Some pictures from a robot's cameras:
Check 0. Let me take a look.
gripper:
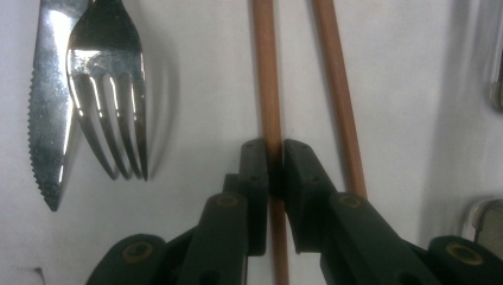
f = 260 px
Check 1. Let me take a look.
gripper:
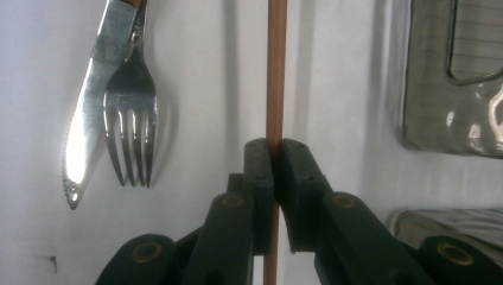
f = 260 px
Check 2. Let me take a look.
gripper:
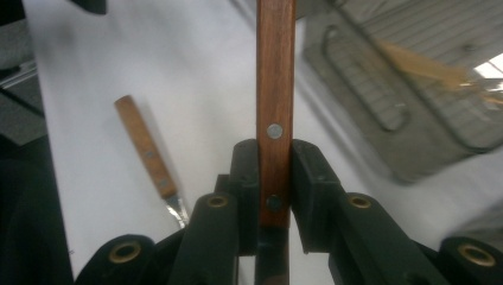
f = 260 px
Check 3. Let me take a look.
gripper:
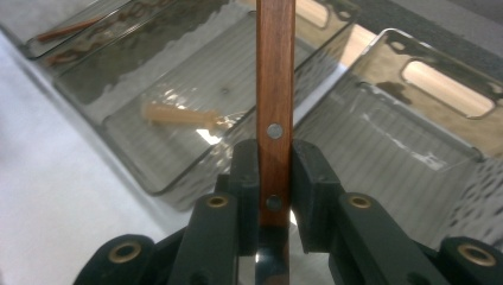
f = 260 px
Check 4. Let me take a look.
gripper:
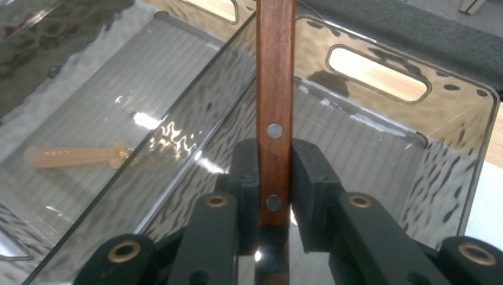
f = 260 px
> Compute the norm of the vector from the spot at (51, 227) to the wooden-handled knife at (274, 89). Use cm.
Approximately 23.8 cm.
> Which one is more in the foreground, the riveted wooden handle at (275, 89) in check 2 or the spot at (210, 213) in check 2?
The spot at (210, 213) in check 2.
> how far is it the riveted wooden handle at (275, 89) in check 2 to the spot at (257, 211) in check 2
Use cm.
Approximately 4.0 cm.
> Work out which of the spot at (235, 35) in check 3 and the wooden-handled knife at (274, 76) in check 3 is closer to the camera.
The wooden-handled knife at (274, 76) in check 3.
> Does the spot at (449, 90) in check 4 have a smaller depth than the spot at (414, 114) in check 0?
Nope.
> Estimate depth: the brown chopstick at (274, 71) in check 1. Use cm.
Approximately 8.4 cm.
